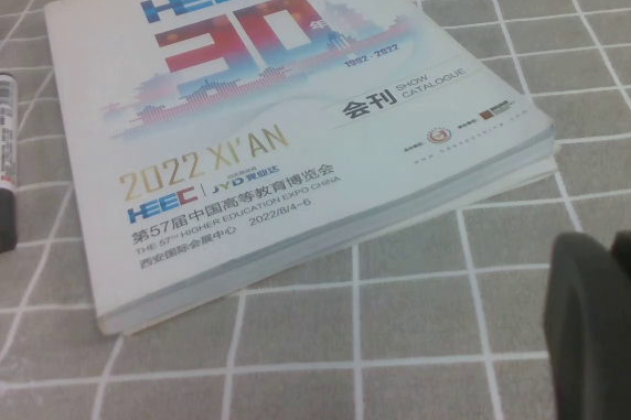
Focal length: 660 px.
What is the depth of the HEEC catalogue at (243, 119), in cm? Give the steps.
Real size ≈ 21.4 cm
Endpoints: (72, 174), (464, 49)
Apparent size = √((464 − 72)² + (174 − 49)²) = 411 px
Depth = focal length × real size / apparent size = 660 × 21.4 / 411 = 34.4 cm
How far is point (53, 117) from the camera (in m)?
0.396
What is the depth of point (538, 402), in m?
0.233
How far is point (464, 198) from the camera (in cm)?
30.3
